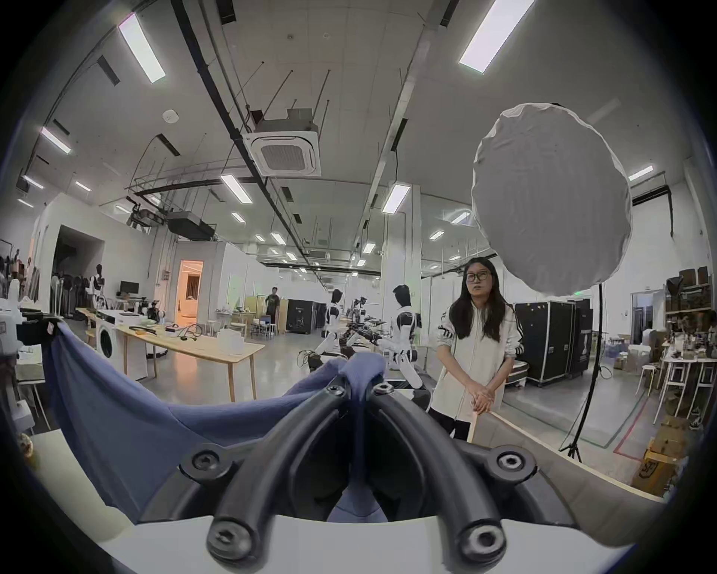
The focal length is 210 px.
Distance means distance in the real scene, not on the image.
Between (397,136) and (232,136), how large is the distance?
134.55 inches

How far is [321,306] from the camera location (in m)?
7.715

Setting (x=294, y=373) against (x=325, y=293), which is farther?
(x=325, y=293)

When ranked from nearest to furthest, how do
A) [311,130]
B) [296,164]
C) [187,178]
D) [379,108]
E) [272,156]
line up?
[311,130] < [272,156] < [296,164] < [379,108] < [187,178]

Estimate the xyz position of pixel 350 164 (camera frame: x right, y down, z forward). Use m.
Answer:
(-0.230, -3.393, 5.268)

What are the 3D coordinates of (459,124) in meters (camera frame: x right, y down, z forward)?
(2.162, -3.496, 3.340)

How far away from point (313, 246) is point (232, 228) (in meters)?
3.270

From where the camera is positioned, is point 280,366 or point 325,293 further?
point 325,293

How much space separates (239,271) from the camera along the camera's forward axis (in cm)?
676.2

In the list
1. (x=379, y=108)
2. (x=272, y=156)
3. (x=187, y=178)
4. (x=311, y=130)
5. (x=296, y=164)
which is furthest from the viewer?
(x=187, y=178)

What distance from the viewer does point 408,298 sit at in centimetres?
240.9

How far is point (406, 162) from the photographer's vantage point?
4965 mm

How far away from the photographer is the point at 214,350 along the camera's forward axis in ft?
5.208

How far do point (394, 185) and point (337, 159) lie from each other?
2.586 meters

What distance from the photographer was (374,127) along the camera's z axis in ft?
12.603

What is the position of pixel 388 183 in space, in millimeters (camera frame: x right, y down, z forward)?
(912, -3199, 6023)

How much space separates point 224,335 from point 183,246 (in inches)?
264.24

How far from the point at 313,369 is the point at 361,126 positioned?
5107mm

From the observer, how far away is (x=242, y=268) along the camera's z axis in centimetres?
693.8

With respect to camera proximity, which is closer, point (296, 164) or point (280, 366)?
point (296, 164)

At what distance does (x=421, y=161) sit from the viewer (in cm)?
480.5

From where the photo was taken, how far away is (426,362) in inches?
146.31

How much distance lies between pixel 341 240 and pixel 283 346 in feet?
15.120
